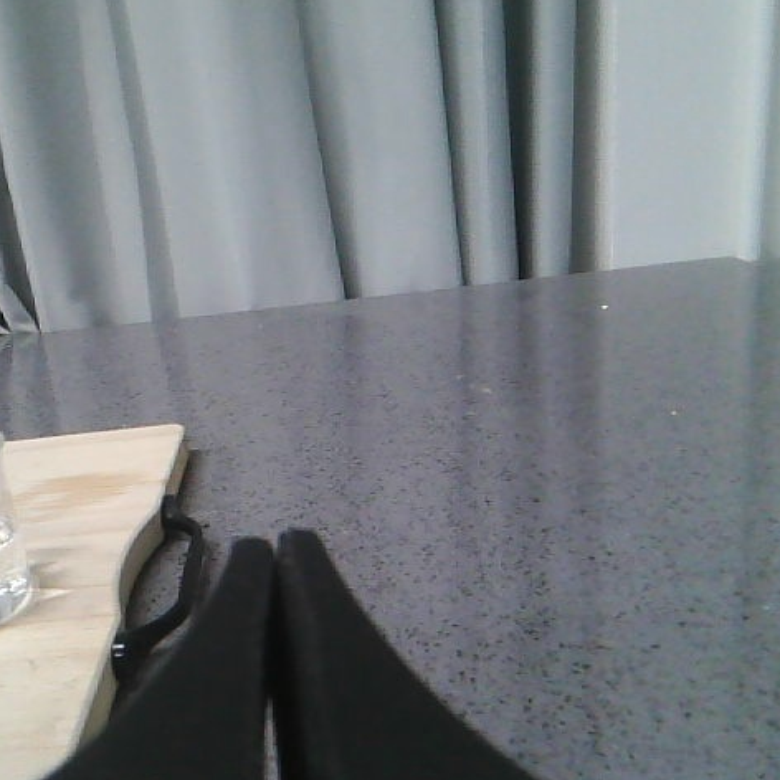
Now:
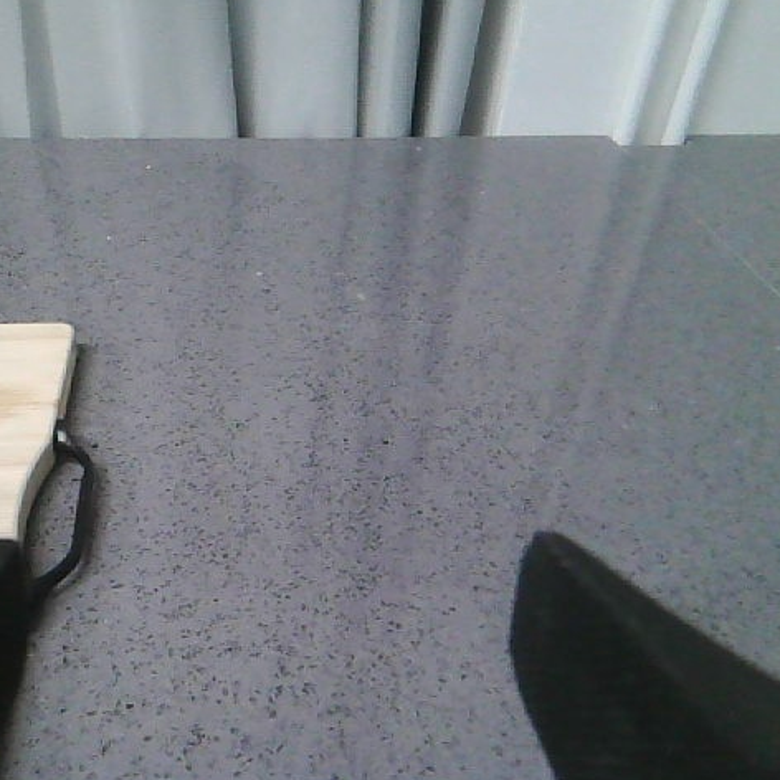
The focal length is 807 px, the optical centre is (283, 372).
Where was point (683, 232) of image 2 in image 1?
out of view
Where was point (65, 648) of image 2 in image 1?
hidden
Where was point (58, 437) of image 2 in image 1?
[167, 513]
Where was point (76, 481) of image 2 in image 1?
[185, 551]
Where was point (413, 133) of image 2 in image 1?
[522, 277]
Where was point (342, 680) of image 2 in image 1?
[521, 724]
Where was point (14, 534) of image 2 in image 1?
[113, 586]
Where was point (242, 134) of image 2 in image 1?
[349, 297]
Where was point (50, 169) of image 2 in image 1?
[168, 337]
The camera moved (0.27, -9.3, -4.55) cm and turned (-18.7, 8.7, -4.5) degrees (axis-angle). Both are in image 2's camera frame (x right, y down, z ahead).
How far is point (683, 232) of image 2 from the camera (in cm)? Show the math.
In image 1: out of view, so can't triangulate
Estimated depth ≈ 61.3 cm
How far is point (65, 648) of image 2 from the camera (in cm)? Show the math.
In image 1: hidden, so can't triangulate
Estimated depth ≈ 31.3 cm
